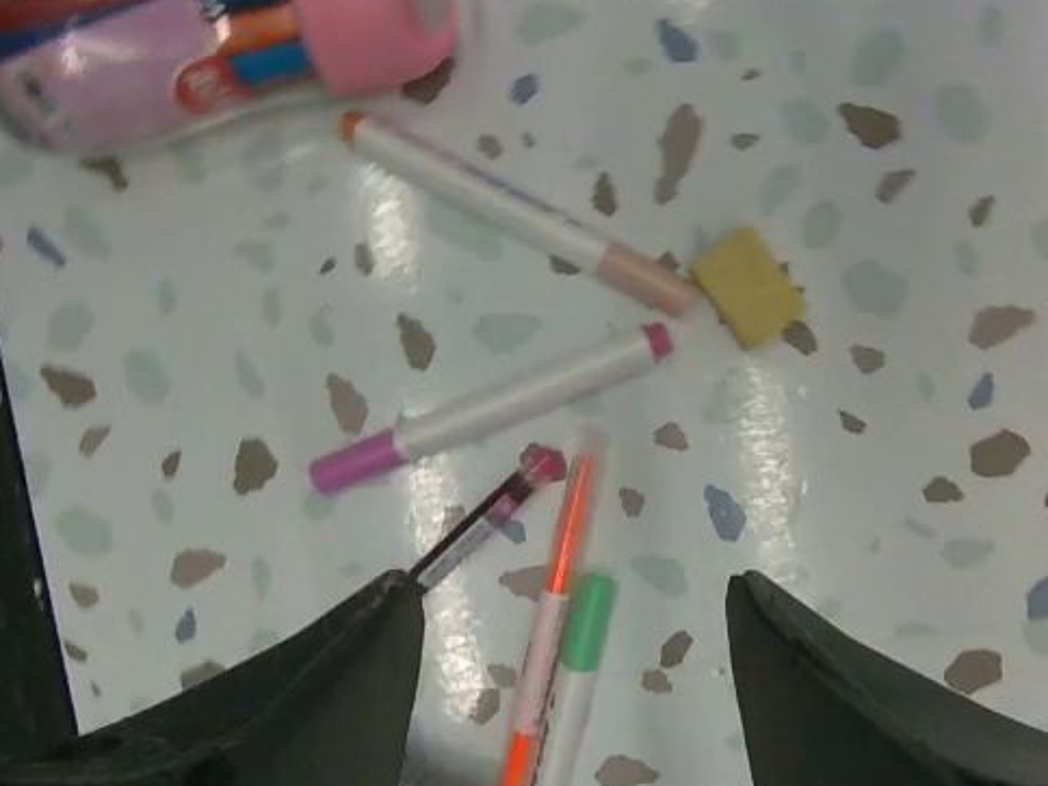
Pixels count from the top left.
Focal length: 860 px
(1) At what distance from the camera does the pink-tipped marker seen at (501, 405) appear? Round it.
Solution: Approx. 11 inches.
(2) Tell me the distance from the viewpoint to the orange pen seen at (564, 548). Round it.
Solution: Approx. 11 inches.
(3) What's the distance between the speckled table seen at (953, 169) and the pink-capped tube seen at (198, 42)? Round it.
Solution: Approx. 9 inches.
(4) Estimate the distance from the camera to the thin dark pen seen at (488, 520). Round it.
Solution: Approx. 11 inches.
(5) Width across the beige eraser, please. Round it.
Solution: Approx. 1 inch.
